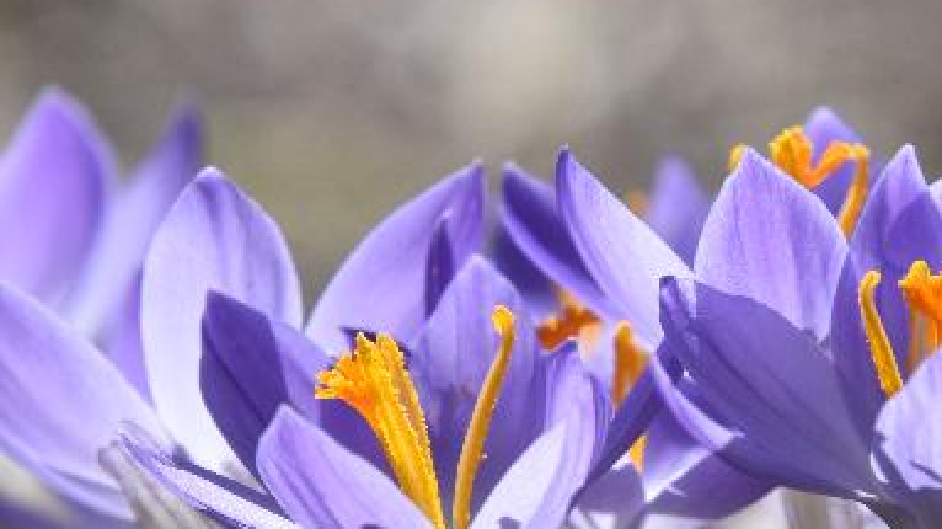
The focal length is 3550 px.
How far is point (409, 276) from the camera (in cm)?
33.4
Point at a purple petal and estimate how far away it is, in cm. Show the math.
Location: (185, 286)
Edges: (175, 441), (232, 183)
Span in the image = sqrt((232 - 175)^2 + (441 - 183)^2) = 264 px
Real span ≈ 2.4 cm
Distance from the camera = focal length * real span / span in the image = 3550 * 2.4 / 264 = 32.3 cm
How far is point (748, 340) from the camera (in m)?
0.300
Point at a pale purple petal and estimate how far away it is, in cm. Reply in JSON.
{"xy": [259, 517], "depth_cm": 30.1}
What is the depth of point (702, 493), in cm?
33.3
